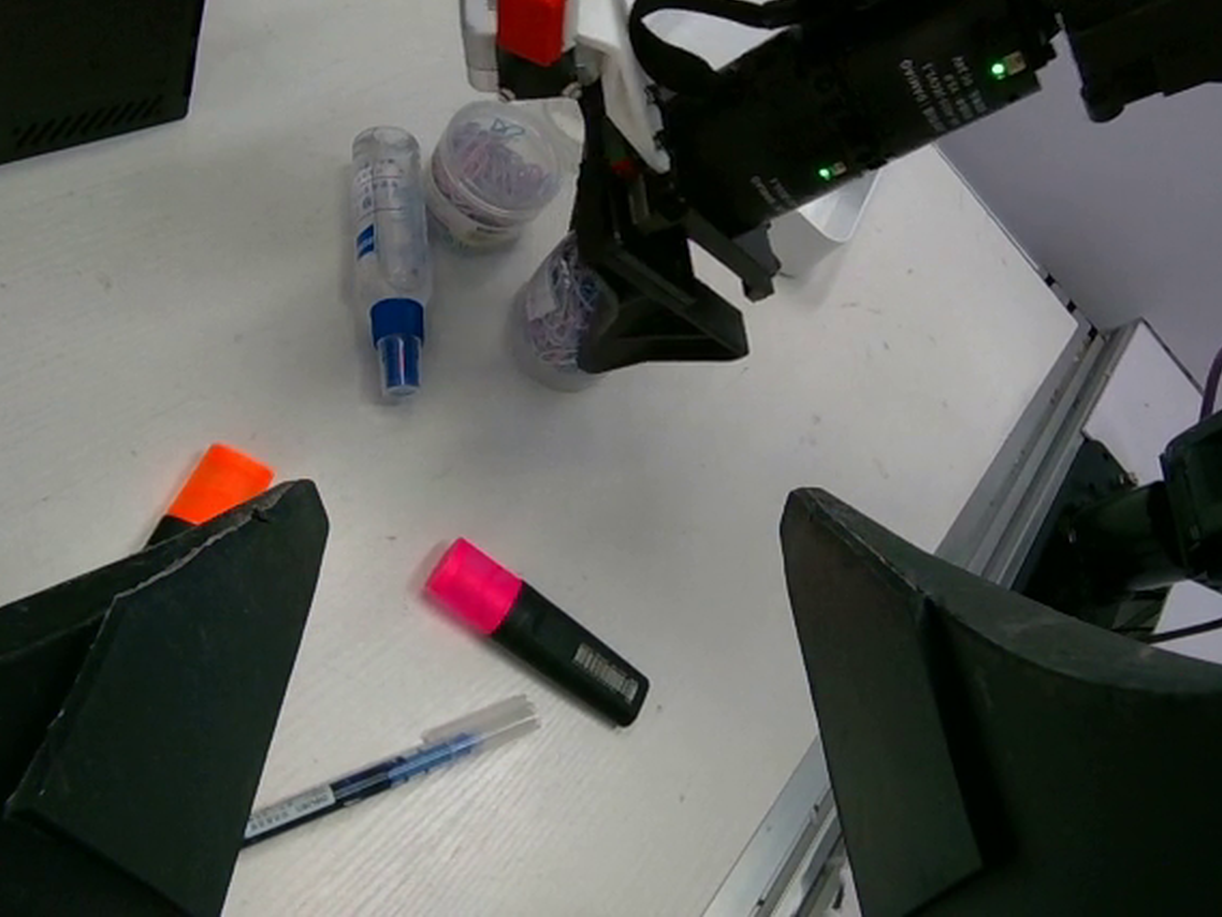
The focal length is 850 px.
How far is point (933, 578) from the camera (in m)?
0.098
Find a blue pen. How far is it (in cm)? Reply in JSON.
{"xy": [512, 718], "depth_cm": 33.5}
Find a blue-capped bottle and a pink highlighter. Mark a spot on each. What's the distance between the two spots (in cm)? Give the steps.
Blue-capped bottle: pixel (391, 256), depth ≈ 36.8 cm
Pink highlighter: pixel (501, 606), depth ≈ 33.6 cm
Gap in the image plane ≈ 15.4 cm
Depth gap = 36.8 - 33.6 = 3.2 cm
Distance = √(gap in the image plane² + depth gap²) = √(15.4² + 3.2²) = 15.7 cm
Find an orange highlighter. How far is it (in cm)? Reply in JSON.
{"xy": [230, 477], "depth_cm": 30.7}
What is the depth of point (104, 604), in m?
0.090
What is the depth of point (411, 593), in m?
0.338
